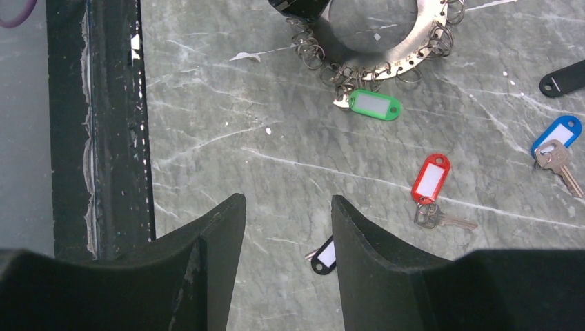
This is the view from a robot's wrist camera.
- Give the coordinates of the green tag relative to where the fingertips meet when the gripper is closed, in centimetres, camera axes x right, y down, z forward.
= [7.5, -7.6, 13.3]
